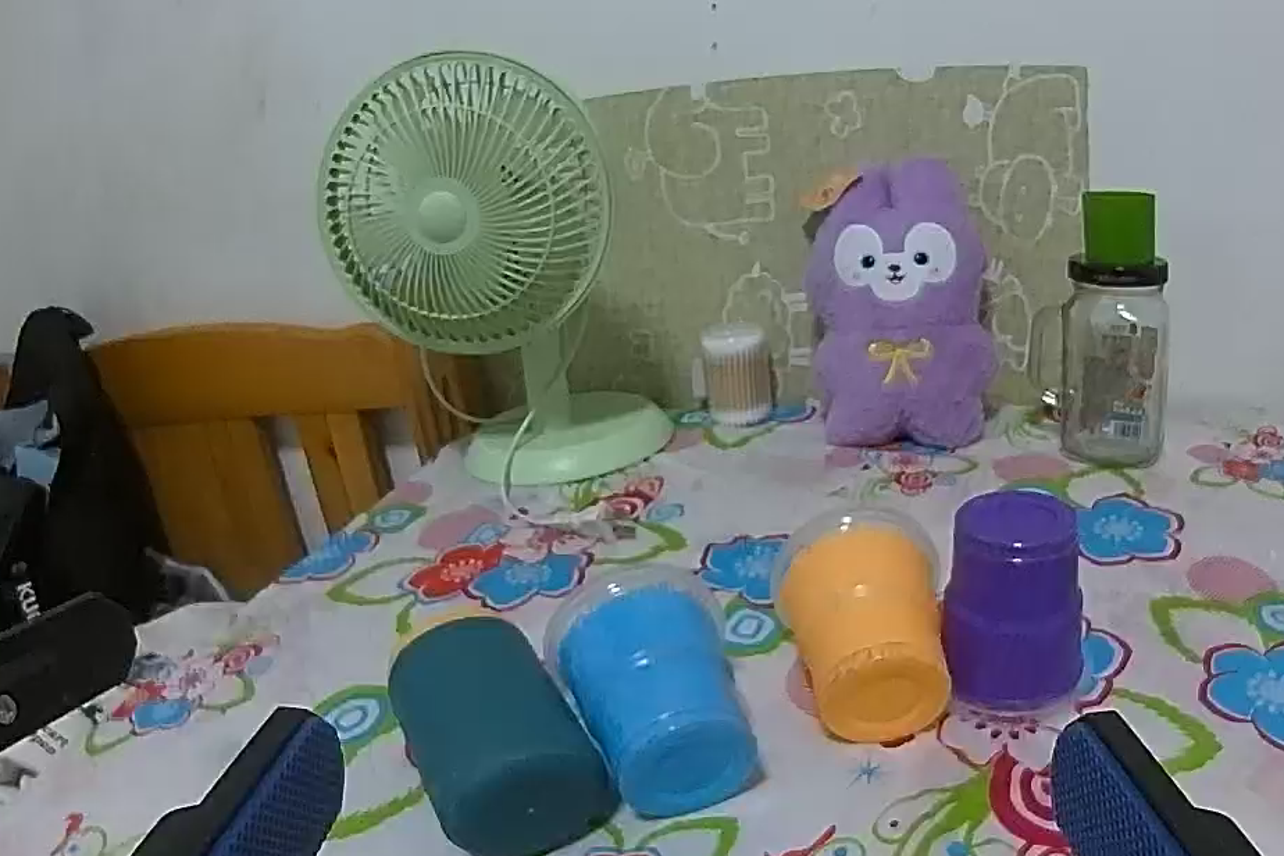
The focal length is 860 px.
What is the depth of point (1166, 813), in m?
0.08
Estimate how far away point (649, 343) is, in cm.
76.5
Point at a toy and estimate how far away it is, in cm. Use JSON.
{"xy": [896, 328], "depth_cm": 59.8}
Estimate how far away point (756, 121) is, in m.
0.67
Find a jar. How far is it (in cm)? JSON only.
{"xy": [1115, 370], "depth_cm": 52.2}
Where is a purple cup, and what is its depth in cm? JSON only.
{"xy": [1015, 606], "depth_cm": 31.7}
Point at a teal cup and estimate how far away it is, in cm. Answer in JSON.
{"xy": [500, 745], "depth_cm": 28.3}
